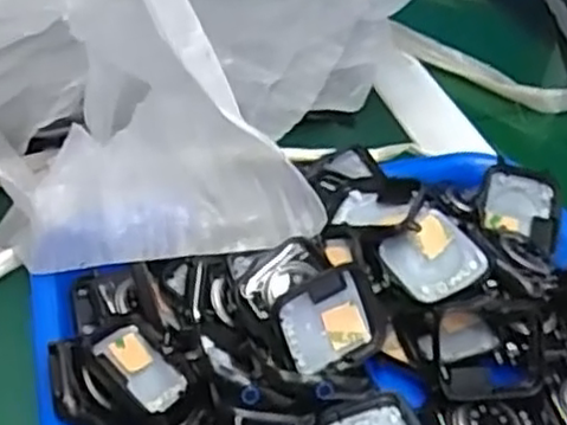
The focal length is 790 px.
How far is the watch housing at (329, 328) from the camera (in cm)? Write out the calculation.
Edges: (282, 339), (377, 299)
True size: about 4.0 cm
Size in pixels = sqrt((377 - 282)^2 + (339 - 299)^2) = 103 px
Depth = focal length * true size / size in pixels = 790 * 4.0 / 103 = 30.7 cm
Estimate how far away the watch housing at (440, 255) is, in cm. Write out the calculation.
Edges: (396, 284), (462, 231)
True size: about 3.5 cm
Size in pixels = sqrt((462 - 396)^2 + (284 - 231)^2) = 85 px
Depth = focal length * true size / size in pixels = 790 * 3.5 / 85 = 32.5 cm
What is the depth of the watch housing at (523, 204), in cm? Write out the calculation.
Edges: (478, 194), (558, 224)
True size: about 3.9 cm
Size in pixels = sqrt((558 - 478)^2 + (224 - 194)^2) = 85 px
Depth = focal length * true size / size in pixels = 790 * 3.9 / 85 = 36.2 cm
